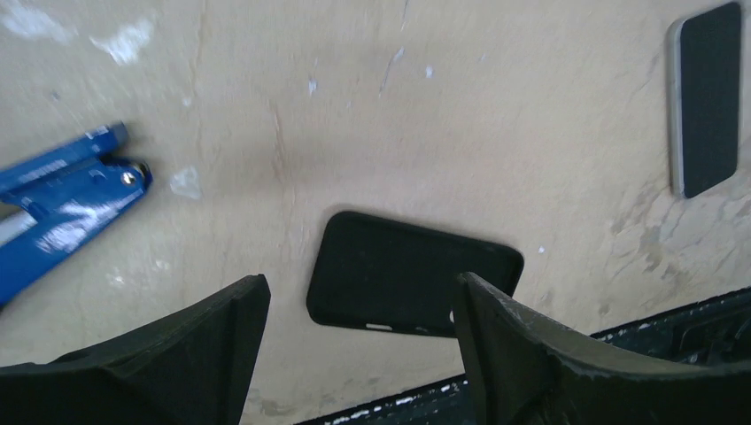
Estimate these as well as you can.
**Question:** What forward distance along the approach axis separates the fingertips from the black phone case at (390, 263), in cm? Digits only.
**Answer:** 6.6

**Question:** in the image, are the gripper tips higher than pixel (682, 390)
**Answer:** yep

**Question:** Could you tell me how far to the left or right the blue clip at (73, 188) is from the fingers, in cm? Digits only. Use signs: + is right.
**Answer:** -12.4

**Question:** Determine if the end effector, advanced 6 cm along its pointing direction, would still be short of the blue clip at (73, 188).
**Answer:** nope

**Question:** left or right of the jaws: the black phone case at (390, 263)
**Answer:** right

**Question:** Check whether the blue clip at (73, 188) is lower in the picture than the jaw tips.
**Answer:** nope

